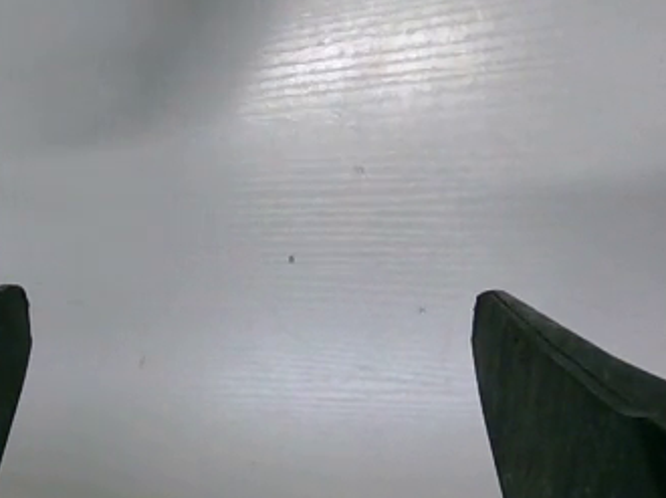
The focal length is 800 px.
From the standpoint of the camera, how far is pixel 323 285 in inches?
13.51

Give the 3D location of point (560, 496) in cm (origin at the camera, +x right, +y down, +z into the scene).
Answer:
(2.9, 3.2, 10.6)

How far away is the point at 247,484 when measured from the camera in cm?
38.2

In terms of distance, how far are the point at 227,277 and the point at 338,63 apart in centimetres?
11.0

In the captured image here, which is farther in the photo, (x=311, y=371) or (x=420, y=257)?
(x=311, y=371)

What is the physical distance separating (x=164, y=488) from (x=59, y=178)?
0.542 feet

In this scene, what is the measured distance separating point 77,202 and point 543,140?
22.2cm

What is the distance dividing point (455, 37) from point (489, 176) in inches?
2.14

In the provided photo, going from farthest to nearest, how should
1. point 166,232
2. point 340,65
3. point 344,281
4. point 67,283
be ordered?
point 67,283 > point 166,232 > point 344,281 > point 340,65

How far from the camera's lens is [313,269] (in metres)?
0.34

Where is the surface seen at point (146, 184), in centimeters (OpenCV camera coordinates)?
(-8.8, -3.0, 36.6)

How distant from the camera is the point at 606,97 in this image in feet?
0.94

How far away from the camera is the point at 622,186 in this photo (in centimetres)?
29.0

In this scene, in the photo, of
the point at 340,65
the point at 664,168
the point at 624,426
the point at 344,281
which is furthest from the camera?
the point at 344,281

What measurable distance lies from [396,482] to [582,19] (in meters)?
0.20

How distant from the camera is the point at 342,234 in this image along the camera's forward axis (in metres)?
0.34

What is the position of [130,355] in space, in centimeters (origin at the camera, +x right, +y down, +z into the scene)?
(-10.1, 5.3, 39.2)

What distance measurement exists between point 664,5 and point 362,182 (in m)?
0.13

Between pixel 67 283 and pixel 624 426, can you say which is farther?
pixel 67 283

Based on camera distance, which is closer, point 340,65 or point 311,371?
point 340,65

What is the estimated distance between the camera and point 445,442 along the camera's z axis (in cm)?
33.9

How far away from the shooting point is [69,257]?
392 mm

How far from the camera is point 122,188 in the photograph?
1.218 feet
